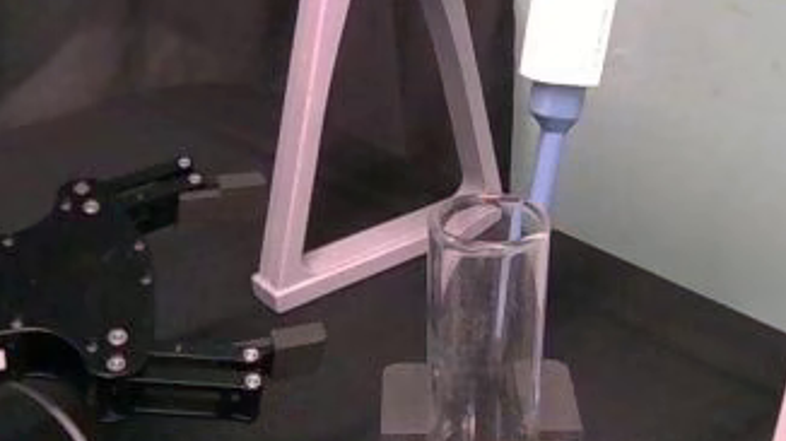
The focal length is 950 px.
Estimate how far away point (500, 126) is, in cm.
92.9
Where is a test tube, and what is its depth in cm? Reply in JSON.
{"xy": [488, 249], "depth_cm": 13.4}
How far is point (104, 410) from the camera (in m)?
0.30
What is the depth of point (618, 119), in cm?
90.3
